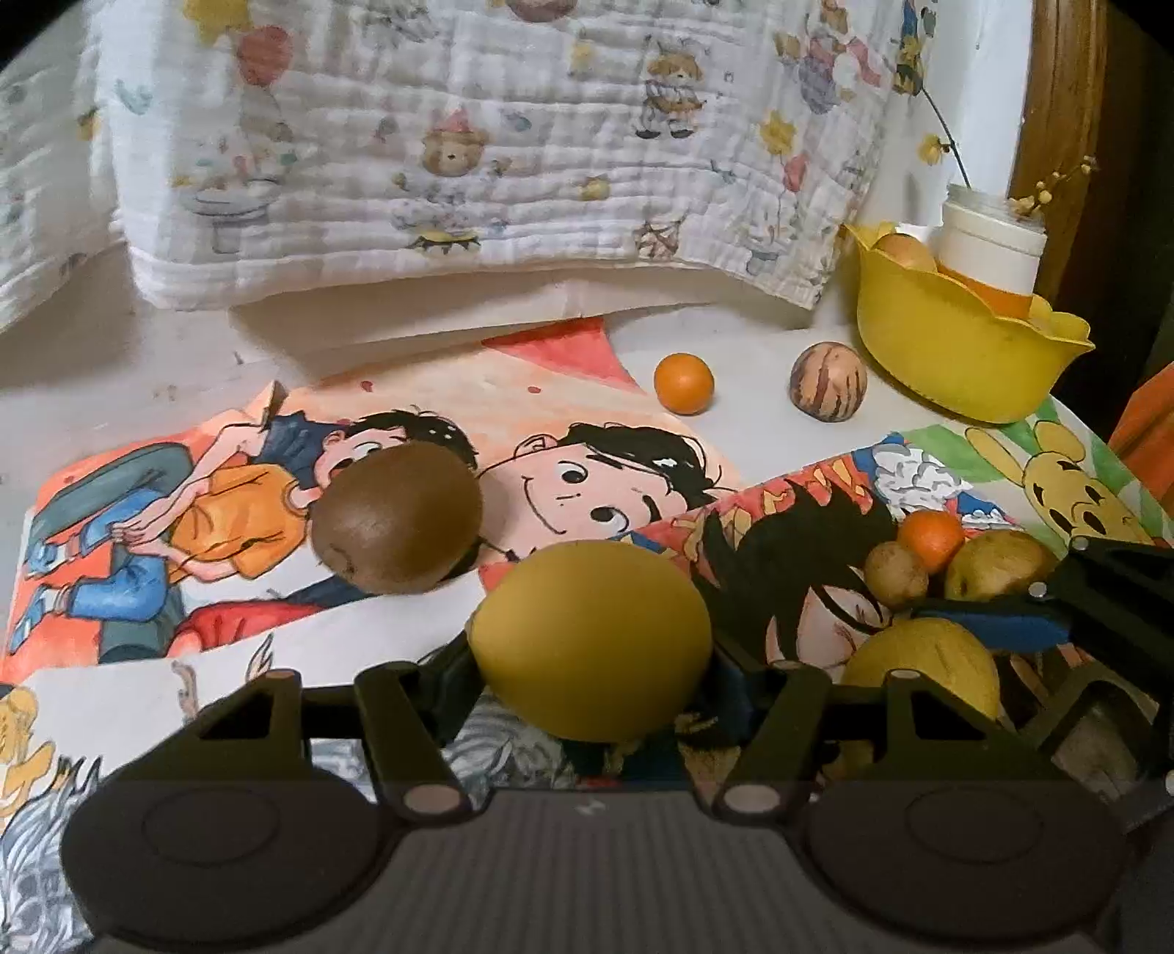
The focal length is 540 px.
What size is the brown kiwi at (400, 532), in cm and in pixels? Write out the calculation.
Physical size: about 5.2 cm
Opposite edges: (377, 450), (418, 593)
Size in the image = sqrt((418 - 377)^2 + (593 - 450)^2) = 149 px
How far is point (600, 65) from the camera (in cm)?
20.3
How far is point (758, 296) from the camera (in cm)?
37.4
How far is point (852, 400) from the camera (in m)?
0.294
